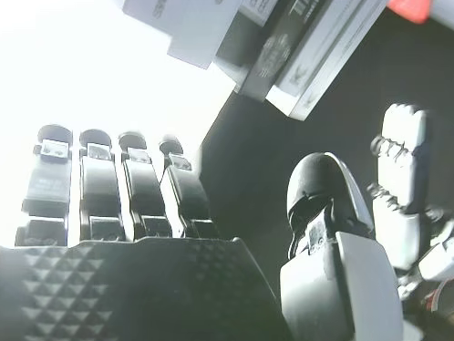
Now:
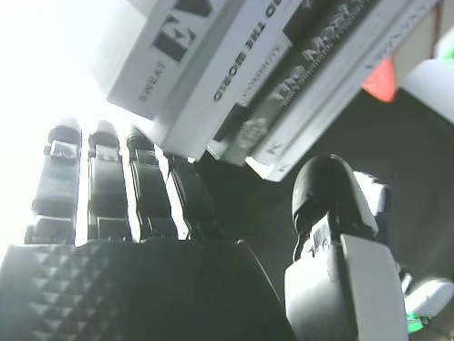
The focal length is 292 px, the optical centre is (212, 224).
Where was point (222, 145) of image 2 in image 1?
[242, 73]
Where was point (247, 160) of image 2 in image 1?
[269, 93]
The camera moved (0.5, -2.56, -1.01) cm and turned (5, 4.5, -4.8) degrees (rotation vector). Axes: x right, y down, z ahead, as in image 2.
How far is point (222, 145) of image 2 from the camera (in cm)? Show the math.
Match in image 1: (242, 73)
Lens distortion: small
Corrected for the turn = (242, 73) rotated by (-5, -4.5, 4.8) degrees = (229, 107)
Parallax in y = 107 - 145 = -38 px
Pixels from centre = 107 - 224 = -117 px
Depth = (focal length · move down - pixels from centre · move ahead) / parallax = (292 · (-2.56) - (-117) · (-1.01)) / (-38) = (-747.52 - 118.17) / (-38) = -865.69 / (-38) = 22.8 cm
